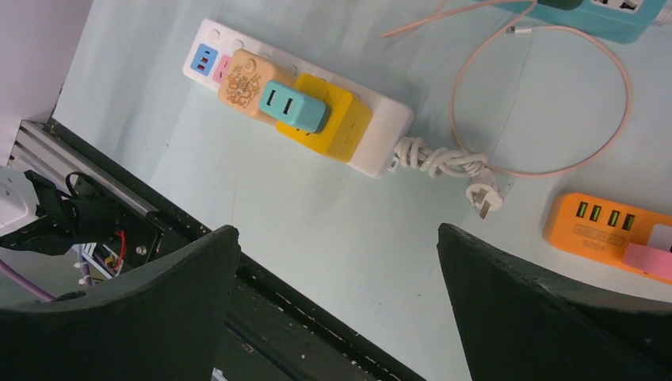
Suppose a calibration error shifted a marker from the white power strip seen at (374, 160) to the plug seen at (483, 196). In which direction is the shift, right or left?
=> Right.
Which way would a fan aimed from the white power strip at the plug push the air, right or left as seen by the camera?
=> Right.
